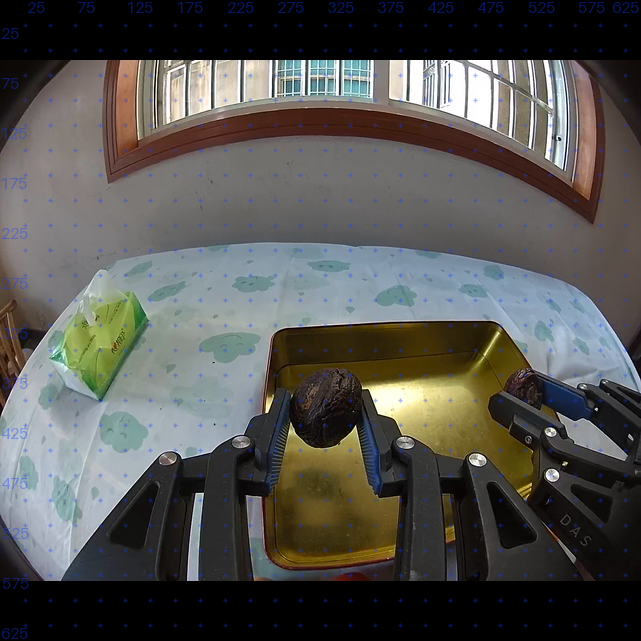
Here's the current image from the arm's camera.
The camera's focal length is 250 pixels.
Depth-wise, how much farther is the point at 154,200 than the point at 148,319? 0.200m
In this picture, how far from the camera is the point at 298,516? 0.136m
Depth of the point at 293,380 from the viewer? 0.224m
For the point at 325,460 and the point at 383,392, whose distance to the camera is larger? the point at 383,392
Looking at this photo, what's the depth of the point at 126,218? 0.509m
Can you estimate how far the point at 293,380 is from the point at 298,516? 0.122m
